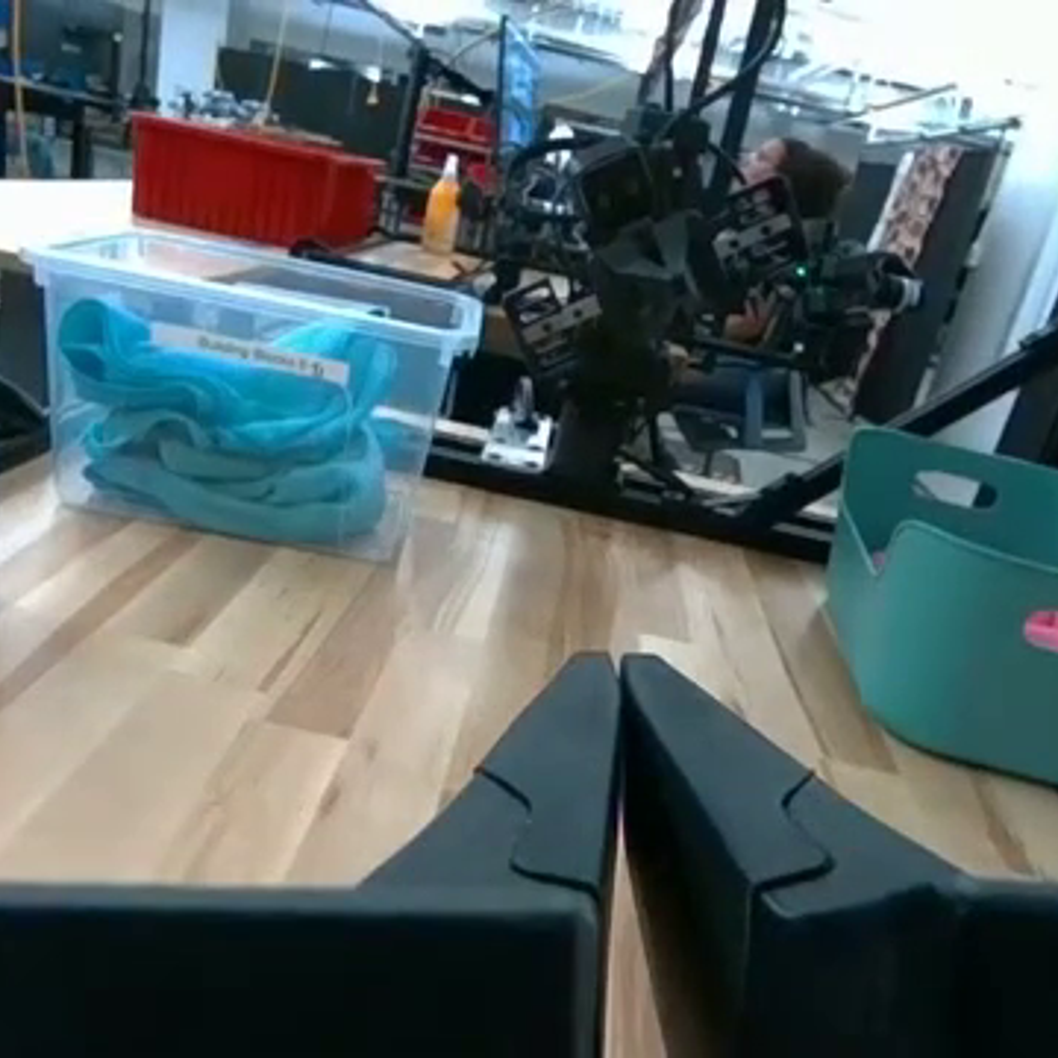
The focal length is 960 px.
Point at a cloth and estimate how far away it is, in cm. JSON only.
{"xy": [233, 445], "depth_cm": 55.4}
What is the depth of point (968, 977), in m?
0.039
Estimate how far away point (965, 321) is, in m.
5.041
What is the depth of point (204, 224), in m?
2.054
